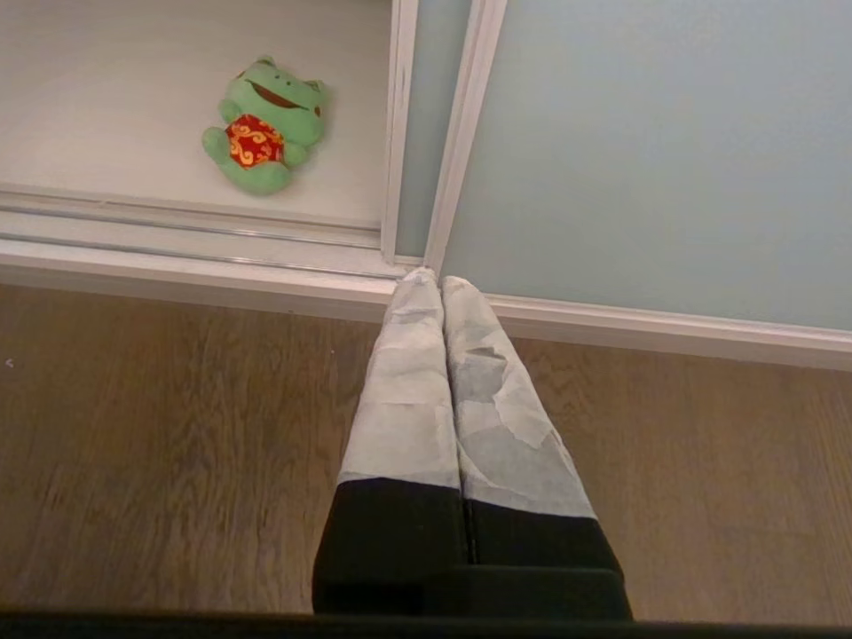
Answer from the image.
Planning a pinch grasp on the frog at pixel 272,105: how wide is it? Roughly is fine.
Close to 128 mm.
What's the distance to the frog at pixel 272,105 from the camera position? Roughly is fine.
The frog at pixel 272,105 sits about 704 mm away.
